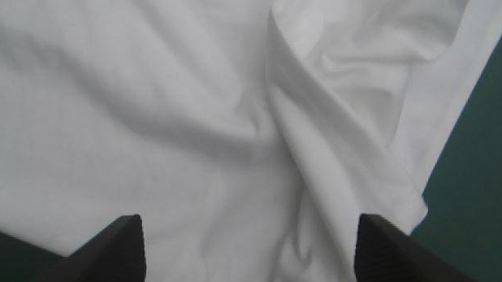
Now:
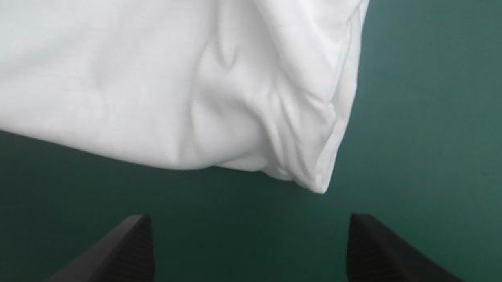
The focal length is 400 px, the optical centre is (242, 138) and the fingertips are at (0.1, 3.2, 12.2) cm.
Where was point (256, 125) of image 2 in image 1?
out of view
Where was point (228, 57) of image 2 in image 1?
[304, 253]
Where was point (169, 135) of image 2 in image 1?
out of view
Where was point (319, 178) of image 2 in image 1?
out of view
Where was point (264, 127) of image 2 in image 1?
out of view
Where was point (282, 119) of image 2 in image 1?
out of view
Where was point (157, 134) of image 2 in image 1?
out of view
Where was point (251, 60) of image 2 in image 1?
[321, 261]
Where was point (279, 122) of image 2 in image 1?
out of view
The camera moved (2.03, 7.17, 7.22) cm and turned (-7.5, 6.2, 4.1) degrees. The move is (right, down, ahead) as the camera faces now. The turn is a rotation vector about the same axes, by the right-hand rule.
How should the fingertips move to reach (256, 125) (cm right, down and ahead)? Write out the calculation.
In image 1: out of view, so can't triangulate
Depth by eye ~ 17.0 cm
Right of the camera = (x - centre x) * depth / focal length = (256 - 242) * 17.0 / 400 = 0.6 cm
Down from the camera = (y - centre y) * depth / focal length = (125 - 138) * 17.0 / 400 = -0.6 cm
From the fingertips = (right, down, depth) - fingertips = (0.6, -0.6, 17.0) - (0.1, 3.2, 12.2) = (0.5, -3.8, 4.8) cm
If I closed now, would that point be between the fingertips? no
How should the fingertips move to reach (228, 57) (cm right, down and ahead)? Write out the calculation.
In image 1: (304, 253)
Lens distortion: small
Corrected for the turn = (304, 253) rotated by (7.5, -6.2, -4.1) degrees = (265, 194)
Parallax in y = 194 - 57 = 137 px
Pixels from centre = 194 - 138 = 56 px
Depth = (focal length * move down - pixels from centre * move ahead) / parallax = (400 * 7.17 - 56 * 7.22) / 137 = (2868 - 404.32) / 137 = 2463.68 / 137 = 18.0 cm
Right of the camera = (x - centre x) * depth / focal length = (228 - 242) * 18.0 / 400 = -0.6 cm
Down from the camera = (y - centre y) * depth / focal length = (57 - 138) * 18.0 / 400 = -3.6 cm
From the fingertips = (right, down, depth) - fingertips = (-0.6, -3.6, 18.0) - (0.1, 3.2, 12.2) = (-0.7, -6.8, 5.8) cm
If I closed now, would that point be between the fingertips? no
